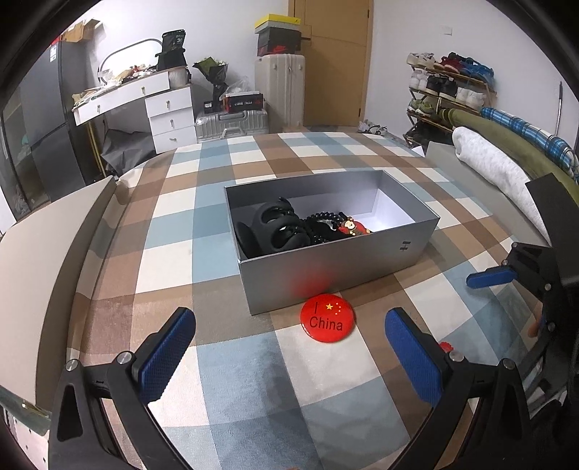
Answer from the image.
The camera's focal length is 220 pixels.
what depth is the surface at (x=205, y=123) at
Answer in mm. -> approx. 1175 mm
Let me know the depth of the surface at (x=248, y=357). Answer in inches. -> approx. 5.9 in
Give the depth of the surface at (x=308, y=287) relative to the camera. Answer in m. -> approx. 0.173 m
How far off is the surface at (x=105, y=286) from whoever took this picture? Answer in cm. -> approx. 18.1 cm
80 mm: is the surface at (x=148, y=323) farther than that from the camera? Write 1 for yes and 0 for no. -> 1
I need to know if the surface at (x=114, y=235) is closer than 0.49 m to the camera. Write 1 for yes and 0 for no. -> 1
